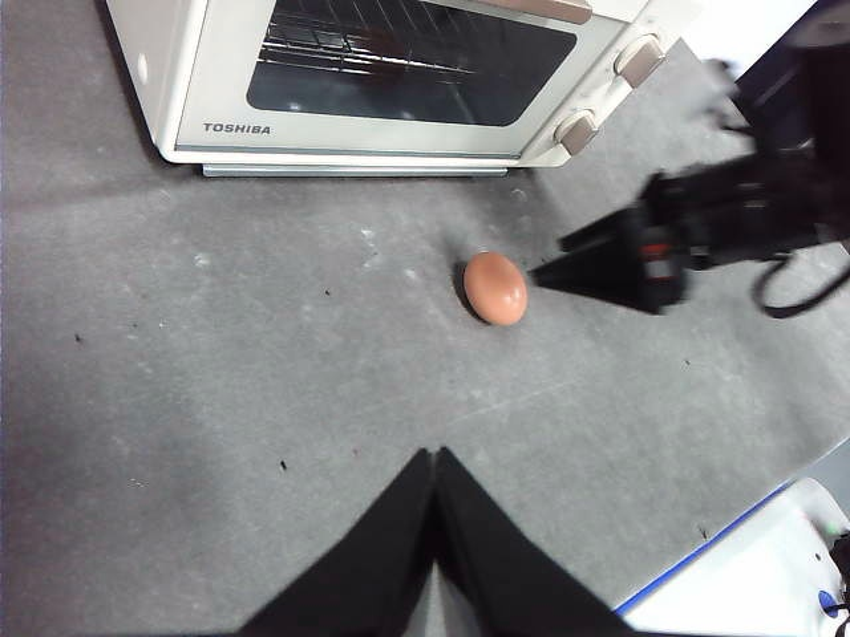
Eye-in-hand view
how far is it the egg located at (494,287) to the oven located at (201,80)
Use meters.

0.236 m.

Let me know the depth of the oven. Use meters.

0.325 m.

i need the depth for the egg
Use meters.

0.450 m.

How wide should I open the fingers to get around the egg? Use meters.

0.049 m.

